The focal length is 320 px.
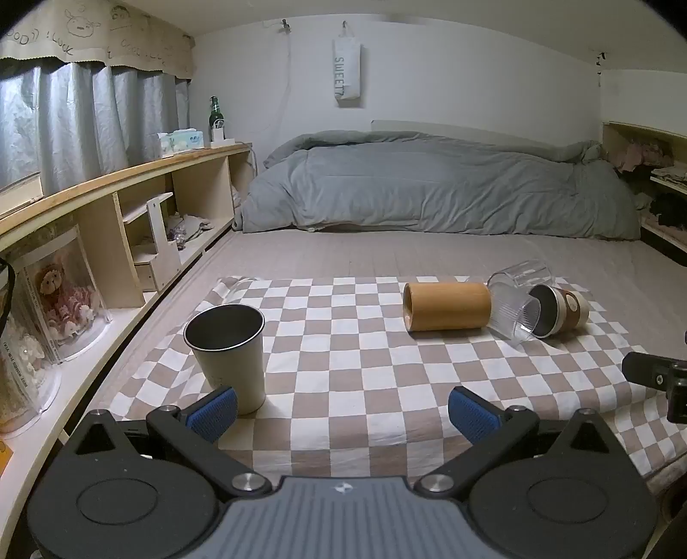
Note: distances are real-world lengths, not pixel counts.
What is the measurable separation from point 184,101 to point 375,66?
3.005ft

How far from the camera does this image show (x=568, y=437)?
66mm

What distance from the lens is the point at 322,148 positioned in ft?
4.009

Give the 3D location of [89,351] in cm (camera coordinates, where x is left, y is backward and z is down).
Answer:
(46.9, -45.9, 7.2)

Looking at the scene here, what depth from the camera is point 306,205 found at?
109.0 cm

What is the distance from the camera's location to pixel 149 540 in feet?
0.123

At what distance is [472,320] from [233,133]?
141.4 centimetres

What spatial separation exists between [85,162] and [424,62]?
1.446m

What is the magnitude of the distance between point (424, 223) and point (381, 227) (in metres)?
0.160

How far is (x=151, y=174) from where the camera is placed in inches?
23.09

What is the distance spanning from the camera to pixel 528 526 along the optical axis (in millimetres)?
41

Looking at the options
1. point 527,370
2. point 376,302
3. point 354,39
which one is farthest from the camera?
point 354,39

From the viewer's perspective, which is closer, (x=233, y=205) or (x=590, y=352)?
(x=590, y=352)

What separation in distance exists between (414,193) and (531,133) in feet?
2.969

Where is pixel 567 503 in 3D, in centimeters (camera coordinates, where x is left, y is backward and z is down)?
(-4.5, -4.4, 3.8)

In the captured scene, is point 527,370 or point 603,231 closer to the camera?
point 527,370

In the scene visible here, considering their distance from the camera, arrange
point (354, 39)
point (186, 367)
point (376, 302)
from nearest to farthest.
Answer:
point (186, 367) < point (376, 302) < point (354, 39)

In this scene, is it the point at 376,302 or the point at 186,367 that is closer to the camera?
the point at 186,367

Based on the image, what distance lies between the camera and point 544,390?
346 millimetres

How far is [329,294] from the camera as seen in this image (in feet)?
1.874

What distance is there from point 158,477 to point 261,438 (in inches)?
11.12

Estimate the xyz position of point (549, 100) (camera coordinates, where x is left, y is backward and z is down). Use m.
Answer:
(-1.115, -1.166, -1.138)

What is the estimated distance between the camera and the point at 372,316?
1.668 feet
